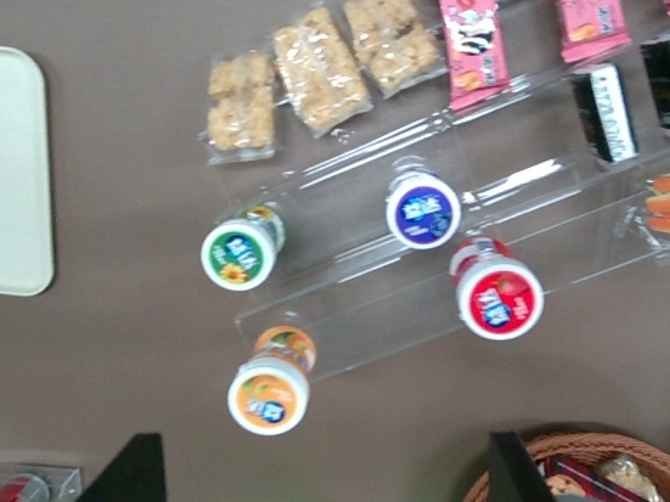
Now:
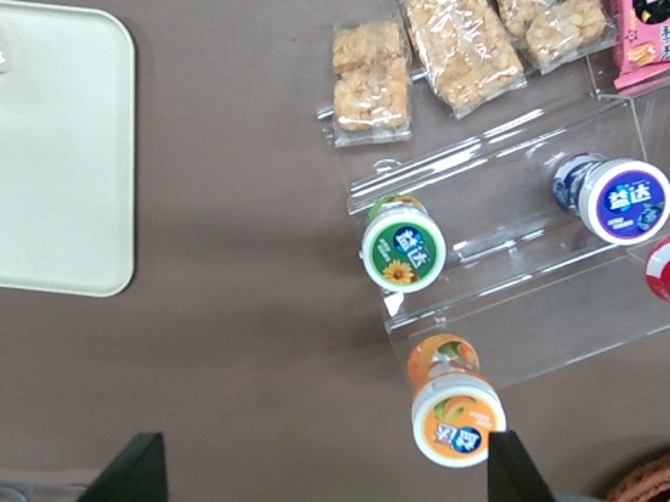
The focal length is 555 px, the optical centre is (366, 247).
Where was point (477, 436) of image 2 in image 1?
[281, 409]
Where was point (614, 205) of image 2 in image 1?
[409, 216]
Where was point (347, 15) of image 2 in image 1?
[227, 47]
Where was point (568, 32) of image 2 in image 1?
[403, 62]
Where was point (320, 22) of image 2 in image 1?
[203, 54]
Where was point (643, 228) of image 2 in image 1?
[436, 235]
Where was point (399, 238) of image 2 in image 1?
[230, 245]
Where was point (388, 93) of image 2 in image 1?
[251, 118]
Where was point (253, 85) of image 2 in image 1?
[148, 110]
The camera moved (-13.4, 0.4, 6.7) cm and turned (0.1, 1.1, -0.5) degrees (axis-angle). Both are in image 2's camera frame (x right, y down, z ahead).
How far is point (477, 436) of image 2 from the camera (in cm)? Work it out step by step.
Match in image 1: (281, 409)
Lens distortion: small
Without the rotation = (281, 409) rotated by (-0.1, -1.1, 0.5) degrees = (269, 410)
Shift in x = 269 - 477 = -208 px
Pixels from centre = 269 - 366 = -97 px
Depth = (focal length · move right - pixels from centre · move ahead) / shift = (555 · (-13.4) - (-97) · 6.7) / (-208) = (-7437 - (-649.9)) / (-208) = -6787.1 / (-208) = 32.6 cm
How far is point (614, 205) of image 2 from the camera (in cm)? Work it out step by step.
Match in image 1: (409, 216)
Lens distortion: small
Without the rotation = (409, 216) rotated by (-0.1, -1.1, 0.5) degrees = (399, 217)
Shift in x = 399 - 614 = -215 px
Pixels from centre = 399 - 366 = 33 px
Depth = (focal length · move right - pixels from centre · move ahead) / shift = (555 · (-13.4) - 33 · 6.7) / (-215) = (-7437 - 221.1) / (-215) = -7658.1 / (-215) = 35.6 cm
